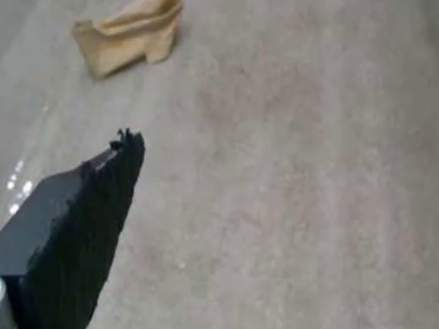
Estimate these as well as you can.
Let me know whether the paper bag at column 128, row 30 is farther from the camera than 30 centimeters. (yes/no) Yes.
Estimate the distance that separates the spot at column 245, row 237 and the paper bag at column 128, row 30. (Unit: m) Estimated: 0.372 meters.
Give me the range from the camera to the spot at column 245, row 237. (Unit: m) Depth: 0.489 meters.
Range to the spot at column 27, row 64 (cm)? Depth: 77.9 centimeters.
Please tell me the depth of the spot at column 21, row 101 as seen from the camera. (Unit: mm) That's 722 millimeters.
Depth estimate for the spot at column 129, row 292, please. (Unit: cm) Maybe 48.7 centimeters.
